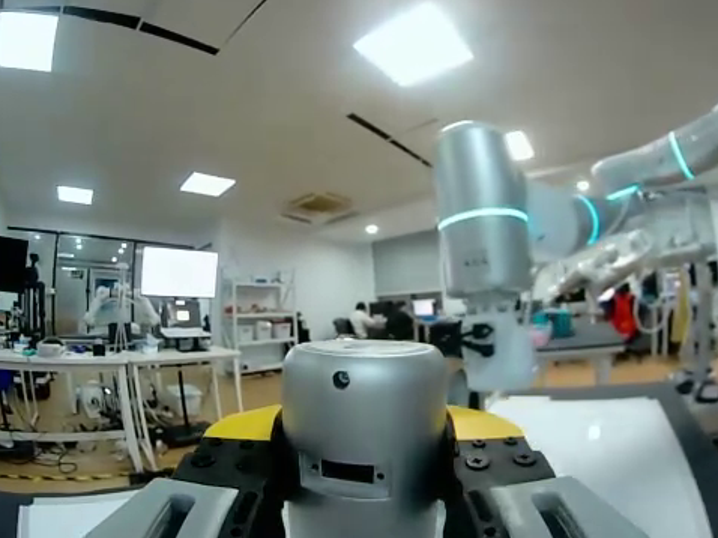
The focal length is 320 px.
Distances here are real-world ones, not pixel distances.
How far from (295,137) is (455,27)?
5.926 feet

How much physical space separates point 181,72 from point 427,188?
3.38 metres

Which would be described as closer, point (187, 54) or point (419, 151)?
point (187, 54)

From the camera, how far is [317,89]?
2156 millimetres

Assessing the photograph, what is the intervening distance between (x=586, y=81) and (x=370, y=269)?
544.0 cm

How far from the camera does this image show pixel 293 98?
88.22 inches

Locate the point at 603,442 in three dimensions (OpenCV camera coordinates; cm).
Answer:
(37.9, 27.2, 33.1)

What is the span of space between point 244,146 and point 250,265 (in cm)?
261.5

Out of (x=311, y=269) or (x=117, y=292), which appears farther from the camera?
(x=311, y=269)

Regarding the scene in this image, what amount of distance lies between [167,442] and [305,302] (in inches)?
157.67

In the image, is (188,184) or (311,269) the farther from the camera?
(311,269)

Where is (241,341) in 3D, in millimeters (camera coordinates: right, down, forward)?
(-1778, 1091, 4480)

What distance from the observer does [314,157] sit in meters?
3.24

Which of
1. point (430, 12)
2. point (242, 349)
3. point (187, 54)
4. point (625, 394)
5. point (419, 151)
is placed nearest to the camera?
point (625, 394)

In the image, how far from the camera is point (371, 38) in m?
1.56

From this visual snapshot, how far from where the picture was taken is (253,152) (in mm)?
3027

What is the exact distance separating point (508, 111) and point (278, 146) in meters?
2.23

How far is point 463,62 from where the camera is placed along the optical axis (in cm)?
183.9

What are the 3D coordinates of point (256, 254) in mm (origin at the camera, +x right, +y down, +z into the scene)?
(-1747, -243, 5217)

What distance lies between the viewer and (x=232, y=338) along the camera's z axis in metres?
4.54

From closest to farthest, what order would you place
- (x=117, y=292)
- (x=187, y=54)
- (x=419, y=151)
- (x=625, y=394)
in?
(x=625, y=394)
(x=187, y=54)
(x=117, y=292)
(x=419, y=151)

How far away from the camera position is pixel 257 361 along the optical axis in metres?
4.83

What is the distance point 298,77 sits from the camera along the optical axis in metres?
1.99
